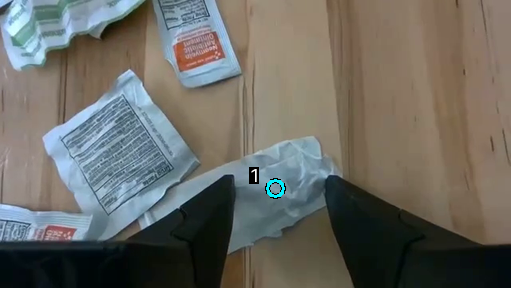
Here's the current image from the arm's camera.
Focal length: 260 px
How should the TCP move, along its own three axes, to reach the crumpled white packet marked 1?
Left 3 millimeters, then up 5 millimeters, then back 6 millimeters

